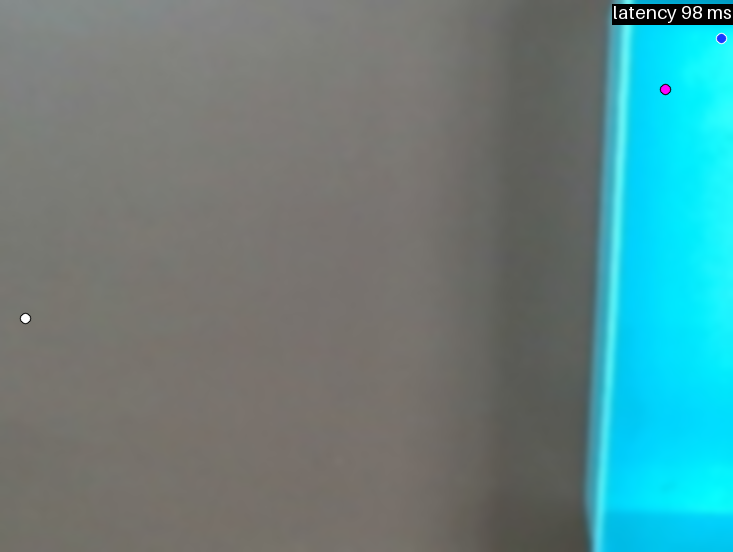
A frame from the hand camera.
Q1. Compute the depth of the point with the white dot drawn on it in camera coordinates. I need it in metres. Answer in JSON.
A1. {"answer_m": 0.617}

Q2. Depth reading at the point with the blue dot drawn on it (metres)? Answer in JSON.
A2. {"answer_m": 0.558}

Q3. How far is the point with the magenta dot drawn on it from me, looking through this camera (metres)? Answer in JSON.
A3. {"answer_m": 0.565}

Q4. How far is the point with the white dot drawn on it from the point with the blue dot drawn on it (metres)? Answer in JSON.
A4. {"answer_m": 0.427}

